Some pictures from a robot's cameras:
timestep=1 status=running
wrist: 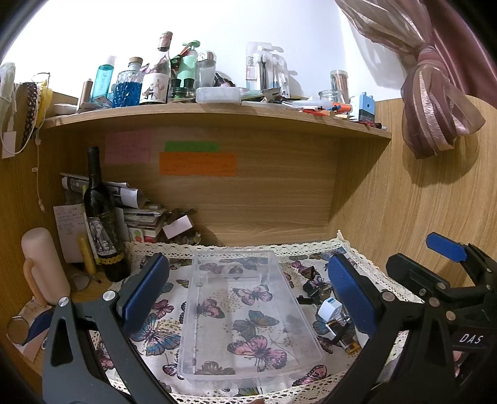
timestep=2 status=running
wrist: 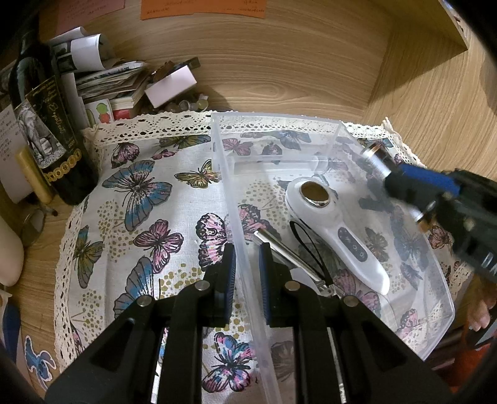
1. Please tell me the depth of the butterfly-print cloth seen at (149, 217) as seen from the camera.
roughly 17.3 centimetres
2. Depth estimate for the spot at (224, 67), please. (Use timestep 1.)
roughly 43.5 centimetres
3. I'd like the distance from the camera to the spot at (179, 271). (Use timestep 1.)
roughly 38.8 centimetres
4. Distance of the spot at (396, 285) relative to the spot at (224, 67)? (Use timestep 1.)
roughly 69.5 centimetres
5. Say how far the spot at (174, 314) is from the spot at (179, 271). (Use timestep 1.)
roughly 12.5 centimetres
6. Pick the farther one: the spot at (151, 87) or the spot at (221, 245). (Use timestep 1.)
the spot at (221, 245)
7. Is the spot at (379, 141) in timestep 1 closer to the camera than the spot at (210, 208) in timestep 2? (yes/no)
no
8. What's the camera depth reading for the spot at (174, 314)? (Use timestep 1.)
roughly 27.2 centimetres
